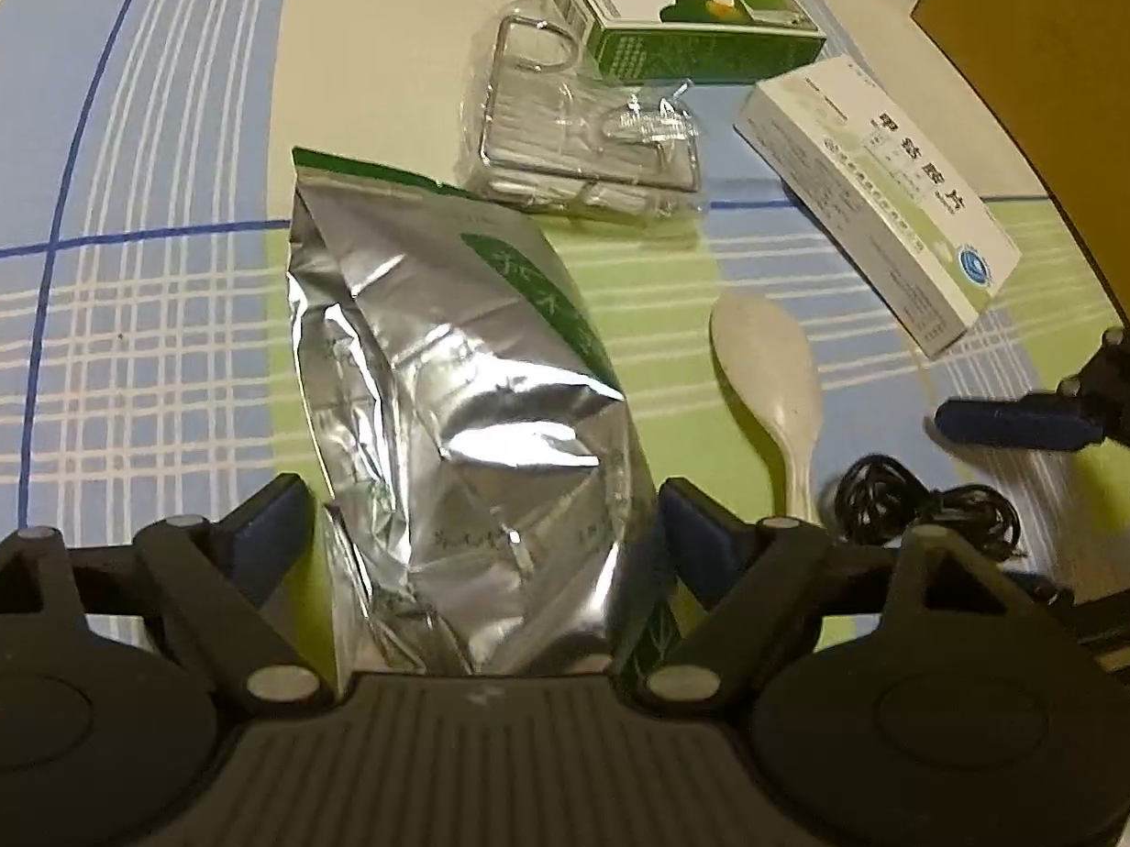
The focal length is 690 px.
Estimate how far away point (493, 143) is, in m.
0.211
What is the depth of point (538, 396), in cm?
13.0
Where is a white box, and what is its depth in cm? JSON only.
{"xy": [834, 135], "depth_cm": 22.7}
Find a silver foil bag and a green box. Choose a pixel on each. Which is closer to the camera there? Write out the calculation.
Silver foil bag: at (492, 536), depth ≈ 12.0 cm
Green box: at (645, 15), depth ≈ 23.5 cm
Compare the depths: 12.0 < 23.5
Closer to the camera: silver foil bag
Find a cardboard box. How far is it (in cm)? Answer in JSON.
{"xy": [1022, 39], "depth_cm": 27.4}
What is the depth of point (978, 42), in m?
0.306
